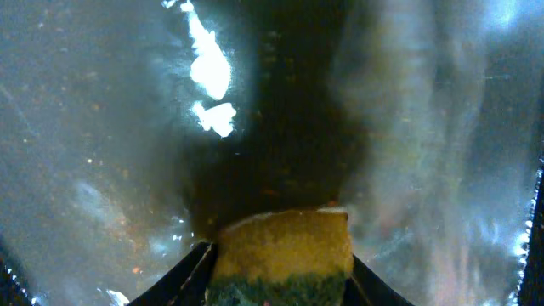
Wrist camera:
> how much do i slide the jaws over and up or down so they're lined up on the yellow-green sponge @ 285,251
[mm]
4mm right, then 17mm up
